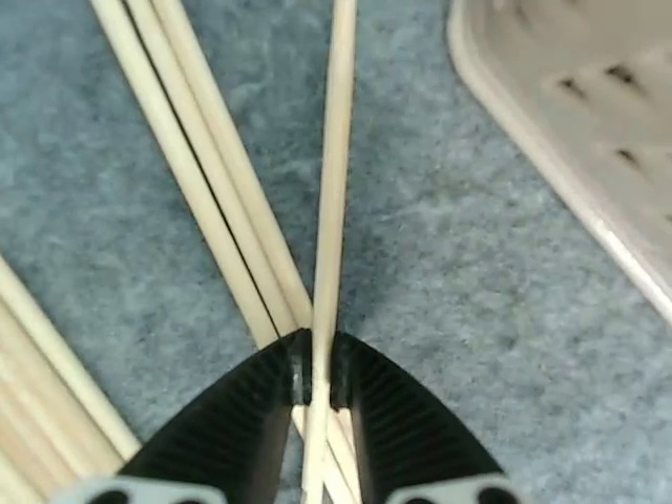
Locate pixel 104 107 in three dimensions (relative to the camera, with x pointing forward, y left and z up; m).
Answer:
(0.110, 0.057, 0.034)

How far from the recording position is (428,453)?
85mm

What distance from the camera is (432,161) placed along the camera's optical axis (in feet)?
0.375

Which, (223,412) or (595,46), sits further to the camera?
(223,412)

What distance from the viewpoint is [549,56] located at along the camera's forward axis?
0.260 ft

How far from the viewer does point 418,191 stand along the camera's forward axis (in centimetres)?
11.6

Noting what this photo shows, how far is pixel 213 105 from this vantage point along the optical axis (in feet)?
0.356

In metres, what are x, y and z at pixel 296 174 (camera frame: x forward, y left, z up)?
(0.115, 0.013, 0.019)

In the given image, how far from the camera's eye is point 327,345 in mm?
120

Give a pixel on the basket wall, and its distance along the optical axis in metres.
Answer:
(566, 116), 0.091 metres

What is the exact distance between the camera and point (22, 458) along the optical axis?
126mm

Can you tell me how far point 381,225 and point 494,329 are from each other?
0.041m

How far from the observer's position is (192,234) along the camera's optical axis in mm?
118

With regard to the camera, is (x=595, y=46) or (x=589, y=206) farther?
(x=589, y=206)

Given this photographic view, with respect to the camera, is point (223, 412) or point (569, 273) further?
point (569, 273)

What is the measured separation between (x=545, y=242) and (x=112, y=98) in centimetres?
10.9

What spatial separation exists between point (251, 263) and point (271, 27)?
2.15 inches

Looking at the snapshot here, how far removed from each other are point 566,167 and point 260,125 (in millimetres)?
72
